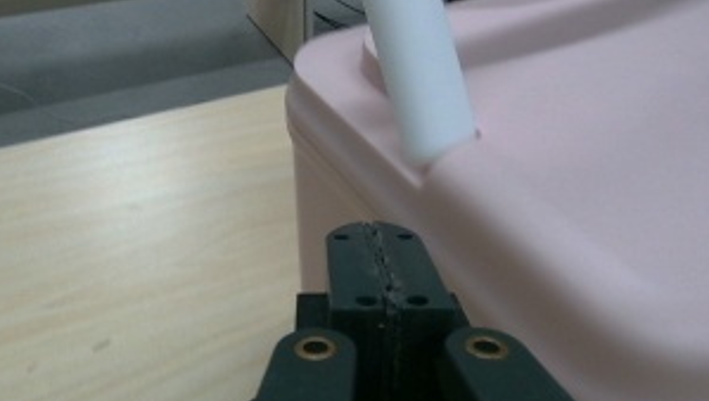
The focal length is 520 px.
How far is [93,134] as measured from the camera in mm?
382

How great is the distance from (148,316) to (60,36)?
2023 millimetres

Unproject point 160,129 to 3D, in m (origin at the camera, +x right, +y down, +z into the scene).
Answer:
(-0.150, -0.055, 0.390)

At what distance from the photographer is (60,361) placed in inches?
9.40

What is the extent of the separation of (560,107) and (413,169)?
0.153ft

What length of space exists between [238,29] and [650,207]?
6.798 ft

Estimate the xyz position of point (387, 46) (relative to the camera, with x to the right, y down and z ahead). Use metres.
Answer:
(0.009, -0.041, 0.138)

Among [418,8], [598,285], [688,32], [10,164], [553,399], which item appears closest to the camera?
[553,399]

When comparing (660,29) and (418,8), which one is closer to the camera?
(418,8)

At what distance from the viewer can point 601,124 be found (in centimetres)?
14.4

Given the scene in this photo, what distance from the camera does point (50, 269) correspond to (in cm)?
28.1

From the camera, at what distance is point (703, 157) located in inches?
5.28

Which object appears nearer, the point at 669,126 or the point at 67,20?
the point at 669,126

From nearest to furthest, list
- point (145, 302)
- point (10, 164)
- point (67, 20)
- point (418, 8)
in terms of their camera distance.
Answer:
point (418, 8) < point (145, 302) < point (10, 164) < point (67, 20)

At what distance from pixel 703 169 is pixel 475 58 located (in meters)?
0.072

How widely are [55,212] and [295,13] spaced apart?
145.0 cm

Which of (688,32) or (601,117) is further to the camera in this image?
(688,32)

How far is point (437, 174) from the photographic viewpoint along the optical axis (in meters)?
0.132

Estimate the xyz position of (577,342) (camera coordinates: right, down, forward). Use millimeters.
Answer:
(45, 29, 105)

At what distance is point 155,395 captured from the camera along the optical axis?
229 millimetres

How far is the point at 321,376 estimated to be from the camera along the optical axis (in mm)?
64

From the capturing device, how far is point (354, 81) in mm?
171

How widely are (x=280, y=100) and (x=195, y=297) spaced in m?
0.211
